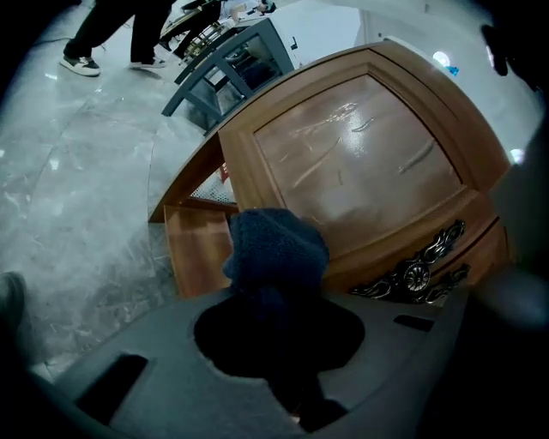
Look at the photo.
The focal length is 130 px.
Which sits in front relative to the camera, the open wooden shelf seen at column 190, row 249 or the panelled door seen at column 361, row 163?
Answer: panelled door
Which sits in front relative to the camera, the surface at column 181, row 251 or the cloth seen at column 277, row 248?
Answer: cloth seen at column 277, row 248
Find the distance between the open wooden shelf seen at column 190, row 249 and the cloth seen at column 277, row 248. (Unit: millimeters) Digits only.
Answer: 338
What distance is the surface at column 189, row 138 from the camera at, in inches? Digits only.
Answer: 25.7
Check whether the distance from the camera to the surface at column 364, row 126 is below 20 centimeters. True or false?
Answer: True.
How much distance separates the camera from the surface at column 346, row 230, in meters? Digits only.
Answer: 0.106
